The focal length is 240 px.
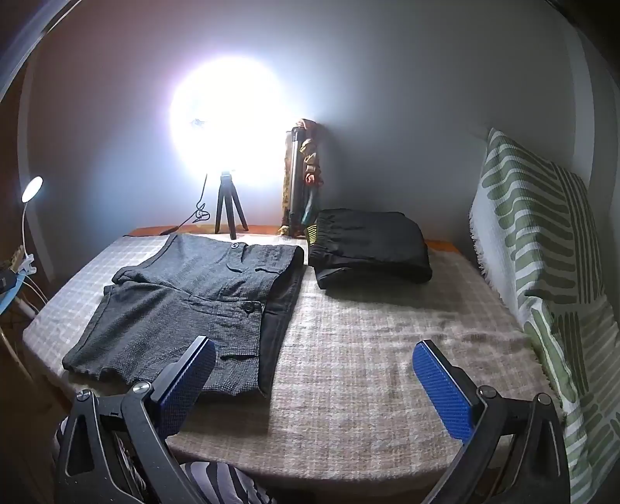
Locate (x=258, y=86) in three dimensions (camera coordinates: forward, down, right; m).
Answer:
(0.472, -0.477, -0.139)

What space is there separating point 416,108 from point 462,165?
21.8 cm

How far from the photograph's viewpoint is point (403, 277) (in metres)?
0.426

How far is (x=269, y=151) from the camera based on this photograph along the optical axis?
59.2 cm

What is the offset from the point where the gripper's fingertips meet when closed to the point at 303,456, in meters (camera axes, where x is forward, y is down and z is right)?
(0.077, 0.178, -0.010)

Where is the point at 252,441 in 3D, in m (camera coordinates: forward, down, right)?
(0.217, 0.205, -0.069)

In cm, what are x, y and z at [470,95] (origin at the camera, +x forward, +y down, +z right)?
(42.2, -50.1, 46.1)

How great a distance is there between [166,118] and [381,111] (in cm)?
60.5

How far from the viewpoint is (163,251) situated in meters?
0.520

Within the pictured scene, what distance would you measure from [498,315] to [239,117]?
0.773 meters

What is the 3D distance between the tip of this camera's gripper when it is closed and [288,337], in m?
0.243

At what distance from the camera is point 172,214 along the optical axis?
67.1 cm

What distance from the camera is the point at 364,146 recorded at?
1.870 feet

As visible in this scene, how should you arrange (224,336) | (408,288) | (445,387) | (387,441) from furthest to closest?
(408,288)
(224,336)
(387,441)
(445,387)

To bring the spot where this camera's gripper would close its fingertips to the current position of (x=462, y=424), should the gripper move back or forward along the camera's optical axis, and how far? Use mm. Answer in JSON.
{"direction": "back", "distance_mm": 73}

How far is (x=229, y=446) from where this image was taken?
20.7 centimetres

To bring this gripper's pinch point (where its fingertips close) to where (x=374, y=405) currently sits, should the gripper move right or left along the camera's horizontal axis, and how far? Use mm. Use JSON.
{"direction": "right", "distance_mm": 81}

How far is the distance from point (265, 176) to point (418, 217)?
47.6 cm

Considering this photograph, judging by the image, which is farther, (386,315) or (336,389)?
(386,315)

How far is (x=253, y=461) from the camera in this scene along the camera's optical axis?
0.638ft

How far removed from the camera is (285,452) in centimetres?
20.9

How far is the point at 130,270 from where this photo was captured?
43.1 centimetres

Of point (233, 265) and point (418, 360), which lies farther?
point (233, 265)

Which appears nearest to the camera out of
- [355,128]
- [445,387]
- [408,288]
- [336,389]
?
[445,387]

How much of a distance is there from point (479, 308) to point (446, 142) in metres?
0.461

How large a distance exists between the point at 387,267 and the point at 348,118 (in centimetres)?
41.3
